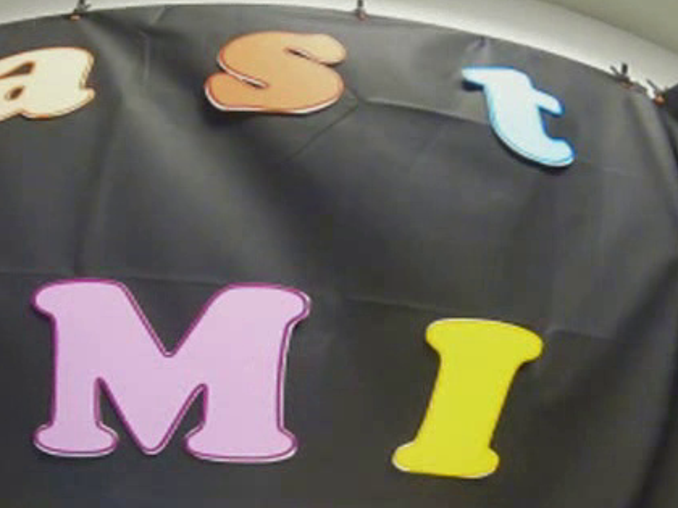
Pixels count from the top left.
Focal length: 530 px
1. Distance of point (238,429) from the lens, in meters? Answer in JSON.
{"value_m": 0.651}
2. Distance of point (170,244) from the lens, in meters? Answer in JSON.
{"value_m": 0.671}
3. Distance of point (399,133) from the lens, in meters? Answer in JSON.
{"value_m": 0.764}
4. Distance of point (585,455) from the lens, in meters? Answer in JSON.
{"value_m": 0.757}
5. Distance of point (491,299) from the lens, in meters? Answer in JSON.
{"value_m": 0.755}
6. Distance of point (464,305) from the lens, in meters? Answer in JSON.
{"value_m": 0.745}
